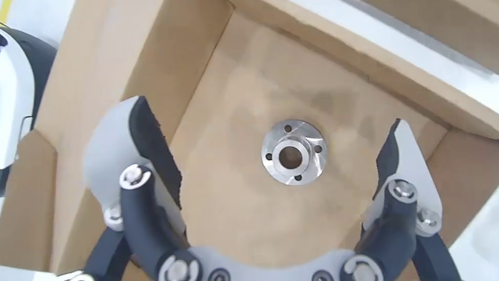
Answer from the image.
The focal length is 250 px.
the round metal flange @ (293, 153) width (real): 54mm
the round metal flange @ (293, 153) distance from lens: 200mm
